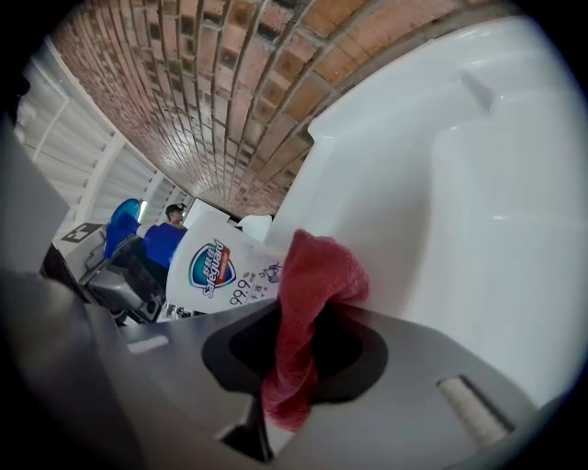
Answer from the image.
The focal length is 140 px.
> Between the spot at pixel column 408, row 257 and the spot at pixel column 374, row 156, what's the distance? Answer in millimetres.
Just about 115 mm.
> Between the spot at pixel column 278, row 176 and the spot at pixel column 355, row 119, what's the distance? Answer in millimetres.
Just about 450 mm.
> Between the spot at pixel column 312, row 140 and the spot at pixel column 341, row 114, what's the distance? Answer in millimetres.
Just about 135 mm.
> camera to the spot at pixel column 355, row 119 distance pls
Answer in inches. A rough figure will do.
7 in, roughly.
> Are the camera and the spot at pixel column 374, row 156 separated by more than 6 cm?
Yes
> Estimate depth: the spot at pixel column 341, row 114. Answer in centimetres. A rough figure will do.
19 cm or so.
